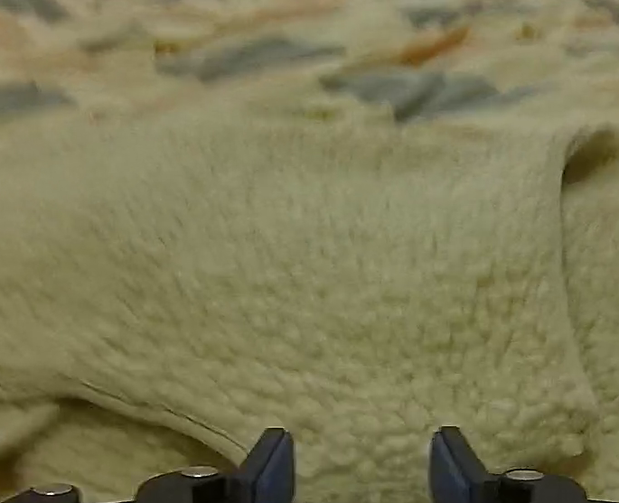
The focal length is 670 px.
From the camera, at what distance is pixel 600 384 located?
0.207m

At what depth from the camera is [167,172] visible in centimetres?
32.2

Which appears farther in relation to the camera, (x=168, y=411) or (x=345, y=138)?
(x=345, y=138)

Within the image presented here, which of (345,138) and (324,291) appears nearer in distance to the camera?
(324,291)

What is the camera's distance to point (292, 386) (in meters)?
0.210

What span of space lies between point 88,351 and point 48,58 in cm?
71.1

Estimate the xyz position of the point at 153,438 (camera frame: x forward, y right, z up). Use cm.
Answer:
(20.8, -5.1, -6.0)

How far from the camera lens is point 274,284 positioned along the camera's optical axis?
25.2 centimetres

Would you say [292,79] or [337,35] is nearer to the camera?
[292,79]

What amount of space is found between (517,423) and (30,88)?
2.237ft

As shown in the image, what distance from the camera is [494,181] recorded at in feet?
1.020

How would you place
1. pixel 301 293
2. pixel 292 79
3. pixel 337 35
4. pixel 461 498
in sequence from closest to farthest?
pixel 461 498, pixel 301 293, pixel 292 79, pixel 337 35

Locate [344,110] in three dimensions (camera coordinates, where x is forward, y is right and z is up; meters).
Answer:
(0.513, 0.026, 0.109)

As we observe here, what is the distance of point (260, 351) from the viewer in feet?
0.741

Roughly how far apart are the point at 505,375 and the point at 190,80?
1.843 ft

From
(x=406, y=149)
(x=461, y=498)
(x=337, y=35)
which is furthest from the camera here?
(x=337, y=35)

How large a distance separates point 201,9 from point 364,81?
0.535 m

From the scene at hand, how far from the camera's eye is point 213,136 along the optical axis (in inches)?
14.08

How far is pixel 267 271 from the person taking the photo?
0.259 meters

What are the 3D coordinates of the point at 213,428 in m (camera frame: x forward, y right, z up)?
(0.196, -0.029, -0.053)

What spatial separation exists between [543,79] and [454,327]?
17.47 inches

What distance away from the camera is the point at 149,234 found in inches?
10.89

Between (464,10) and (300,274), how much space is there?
2.103ft
